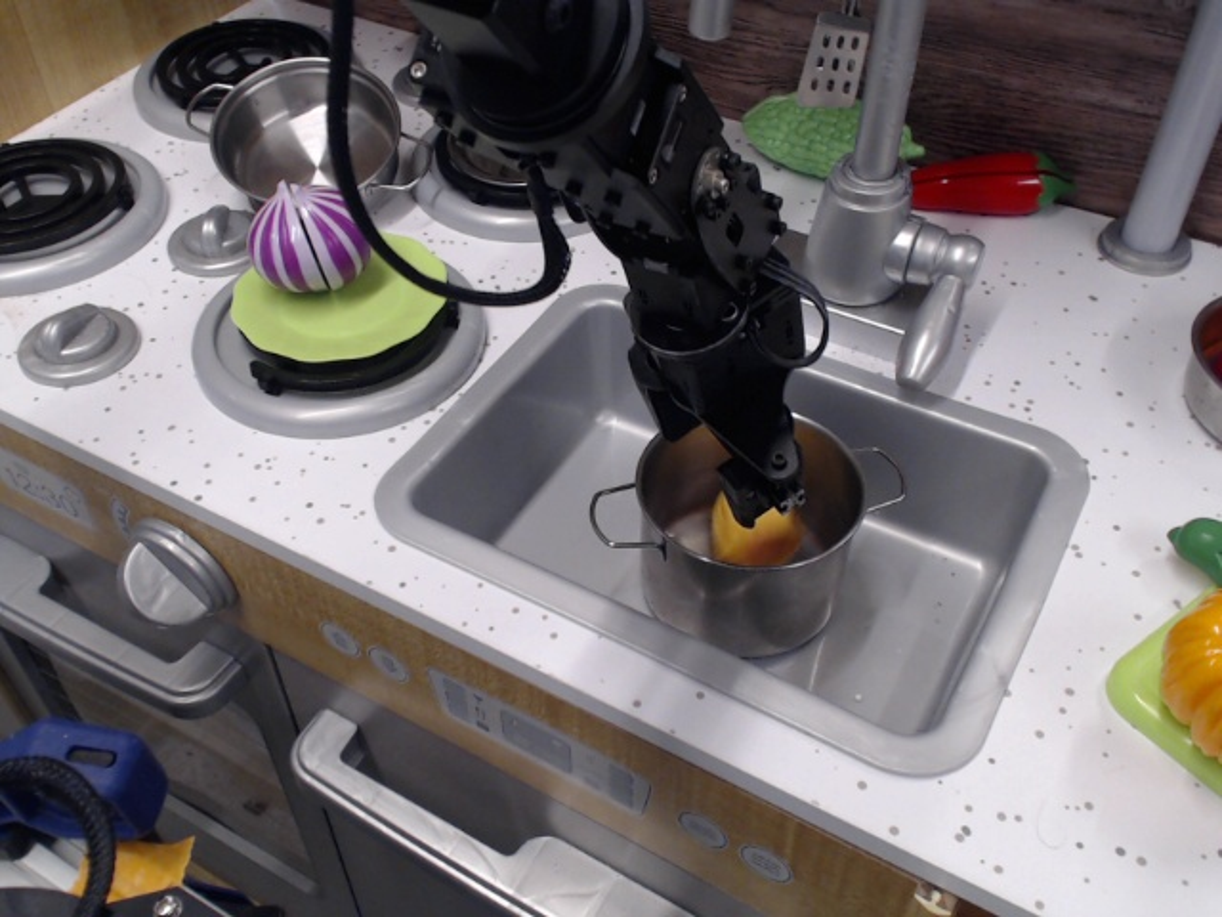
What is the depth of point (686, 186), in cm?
31.0
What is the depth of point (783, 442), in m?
0.402
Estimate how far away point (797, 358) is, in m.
0.418
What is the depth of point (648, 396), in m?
0.464
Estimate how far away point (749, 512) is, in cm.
43.0
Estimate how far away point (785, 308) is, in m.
0.392
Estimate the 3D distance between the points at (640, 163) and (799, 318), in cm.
12.3
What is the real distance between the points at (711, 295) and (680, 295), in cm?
1.0
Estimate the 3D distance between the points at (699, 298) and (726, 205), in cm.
3.7
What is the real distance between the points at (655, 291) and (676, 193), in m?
0.063
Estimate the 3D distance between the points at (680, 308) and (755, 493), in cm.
8.4
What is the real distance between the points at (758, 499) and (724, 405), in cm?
3.7
